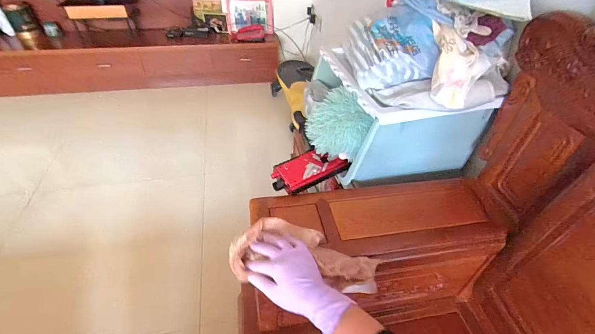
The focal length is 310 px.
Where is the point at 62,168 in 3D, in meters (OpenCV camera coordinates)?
(-1.575, 0.011, 2.110)

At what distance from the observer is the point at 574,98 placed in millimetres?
495

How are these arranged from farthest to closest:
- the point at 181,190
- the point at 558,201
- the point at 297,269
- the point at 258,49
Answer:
1. the point at 258,49
2. the point at 181,190
3. the point at 558,201
4. the point at 297,269

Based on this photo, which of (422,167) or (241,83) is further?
(241,83)

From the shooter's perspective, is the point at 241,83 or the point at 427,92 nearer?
the point at 427,92

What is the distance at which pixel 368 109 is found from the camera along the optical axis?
0.61 meters

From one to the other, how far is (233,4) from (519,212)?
7.990 ft

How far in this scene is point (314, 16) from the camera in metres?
2.41

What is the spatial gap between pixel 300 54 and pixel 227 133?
92.6cm

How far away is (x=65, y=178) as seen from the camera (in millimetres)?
2053

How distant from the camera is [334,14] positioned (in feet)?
8.23

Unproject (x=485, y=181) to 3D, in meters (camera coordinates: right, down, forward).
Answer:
(0.436, 0.034, 0.697)

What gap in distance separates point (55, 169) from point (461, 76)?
2443mm

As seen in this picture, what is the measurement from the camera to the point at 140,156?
235.9cm

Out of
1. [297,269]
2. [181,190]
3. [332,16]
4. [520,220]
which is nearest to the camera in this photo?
[297,269]

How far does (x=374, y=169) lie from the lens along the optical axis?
706mm

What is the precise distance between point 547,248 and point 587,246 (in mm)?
65

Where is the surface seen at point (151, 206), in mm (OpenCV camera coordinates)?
(-878, 236, 1869)

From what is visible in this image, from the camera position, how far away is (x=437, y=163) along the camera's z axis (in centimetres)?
78.8

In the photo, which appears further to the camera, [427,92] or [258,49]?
[258,49]

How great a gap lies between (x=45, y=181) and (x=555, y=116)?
2527 millimetres

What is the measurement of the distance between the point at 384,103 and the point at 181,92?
2.32m

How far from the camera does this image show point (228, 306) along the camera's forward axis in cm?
114.0
